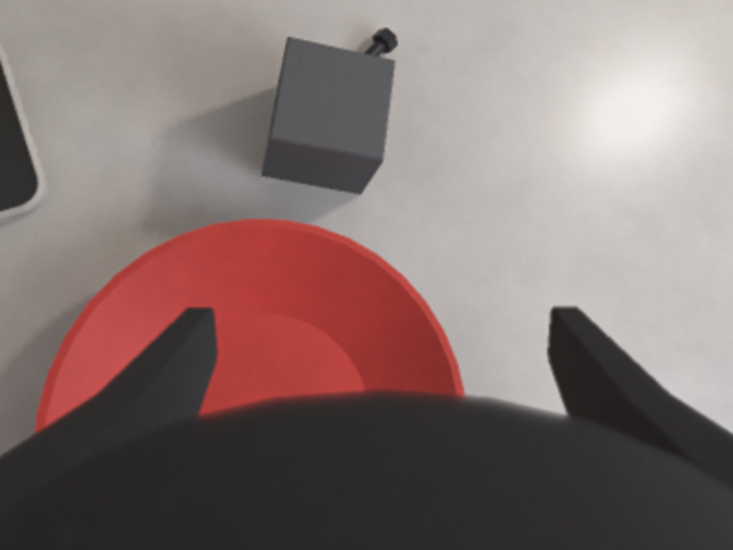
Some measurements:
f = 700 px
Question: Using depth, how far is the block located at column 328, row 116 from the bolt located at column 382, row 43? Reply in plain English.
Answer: Close to 6.8 cm.

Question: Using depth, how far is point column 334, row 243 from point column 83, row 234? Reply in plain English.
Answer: Close to 9.3 cm.

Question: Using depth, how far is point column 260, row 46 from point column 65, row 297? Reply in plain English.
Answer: Close to 12.7 cm.

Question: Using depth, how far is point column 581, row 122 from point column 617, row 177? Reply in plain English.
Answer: Close to 3.0 cm.

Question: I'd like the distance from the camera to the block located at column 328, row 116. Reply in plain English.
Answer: Depth: 24.4 cm.

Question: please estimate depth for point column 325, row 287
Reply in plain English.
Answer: Point column 325, row 287 sits about 26.2 cm away.

